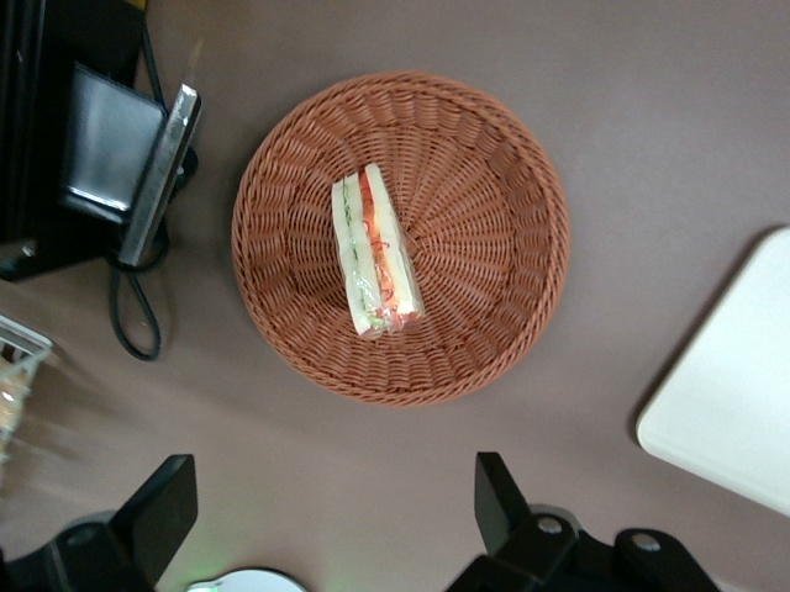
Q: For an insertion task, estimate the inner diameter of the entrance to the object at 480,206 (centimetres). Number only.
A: 27.3
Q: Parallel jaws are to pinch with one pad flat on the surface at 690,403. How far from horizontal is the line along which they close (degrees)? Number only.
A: 89
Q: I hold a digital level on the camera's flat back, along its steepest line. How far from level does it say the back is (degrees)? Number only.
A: 16
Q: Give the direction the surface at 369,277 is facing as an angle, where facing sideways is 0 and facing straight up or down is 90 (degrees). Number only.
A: 46
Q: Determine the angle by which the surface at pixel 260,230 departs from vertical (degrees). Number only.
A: 29
